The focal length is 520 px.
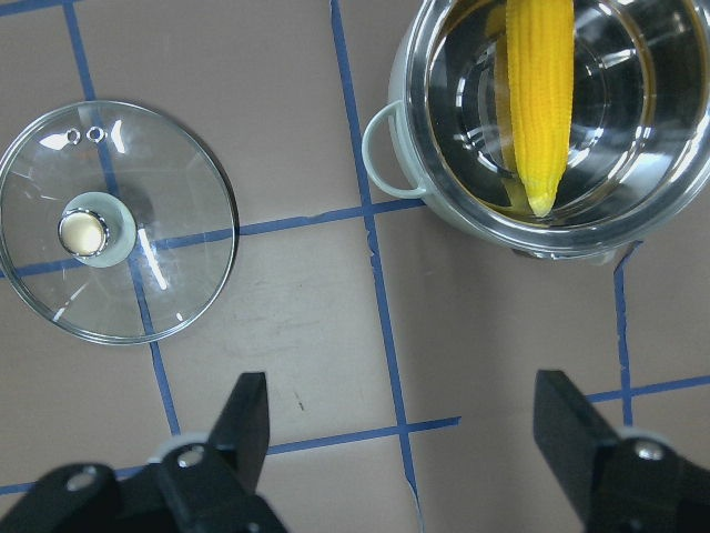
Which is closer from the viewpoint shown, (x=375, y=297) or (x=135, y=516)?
(x=135, y=516)

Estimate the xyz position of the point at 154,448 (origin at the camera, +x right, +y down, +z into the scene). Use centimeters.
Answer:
(-22.6, 19.8, 55.8)

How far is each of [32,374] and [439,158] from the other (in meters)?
0.475

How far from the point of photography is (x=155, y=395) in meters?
0.547

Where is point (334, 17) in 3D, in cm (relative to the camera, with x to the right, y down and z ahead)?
(-2.8, -22.8, 47.9)

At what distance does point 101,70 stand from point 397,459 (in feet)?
1.611

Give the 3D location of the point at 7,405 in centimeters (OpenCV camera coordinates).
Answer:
(-37.8, 15.0, 54.7)

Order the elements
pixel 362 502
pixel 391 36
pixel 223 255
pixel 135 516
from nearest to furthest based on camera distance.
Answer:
pixel 135 516 → pixel 391 36 → pixel 223 255 → pixel 362 502

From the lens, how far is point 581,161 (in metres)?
0.458

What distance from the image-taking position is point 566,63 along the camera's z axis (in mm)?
402

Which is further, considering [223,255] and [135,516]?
[223,255]

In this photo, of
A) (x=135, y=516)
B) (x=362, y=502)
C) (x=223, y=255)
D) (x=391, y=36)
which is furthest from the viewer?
(x=362, y=502)

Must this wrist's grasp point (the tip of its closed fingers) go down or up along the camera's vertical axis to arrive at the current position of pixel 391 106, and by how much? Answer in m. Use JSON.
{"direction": "up", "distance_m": 0.154}

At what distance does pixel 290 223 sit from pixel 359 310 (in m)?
0.113

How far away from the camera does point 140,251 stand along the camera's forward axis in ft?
1.702

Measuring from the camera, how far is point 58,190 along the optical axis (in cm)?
50.7

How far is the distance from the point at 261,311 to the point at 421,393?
189 mm

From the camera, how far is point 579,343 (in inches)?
21.33

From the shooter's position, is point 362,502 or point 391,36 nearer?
point 391,36

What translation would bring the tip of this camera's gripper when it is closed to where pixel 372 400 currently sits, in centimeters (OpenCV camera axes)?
(-0.3, 10.5, 39.2)

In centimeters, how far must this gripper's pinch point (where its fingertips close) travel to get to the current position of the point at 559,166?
32.2

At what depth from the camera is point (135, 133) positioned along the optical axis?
49.7cm

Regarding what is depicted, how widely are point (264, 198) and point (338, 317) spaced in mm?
141

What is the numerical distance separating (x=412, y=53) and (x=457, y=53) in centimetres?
10.0

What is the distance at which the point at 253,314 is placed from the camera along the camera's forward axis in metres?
0.532

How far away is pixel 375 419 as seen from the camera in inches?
21.85

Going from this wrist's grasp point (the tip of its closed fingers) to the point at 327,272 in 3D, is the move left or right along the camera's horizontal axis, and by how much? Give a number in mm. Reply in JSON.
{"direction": "left", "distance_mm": 48}
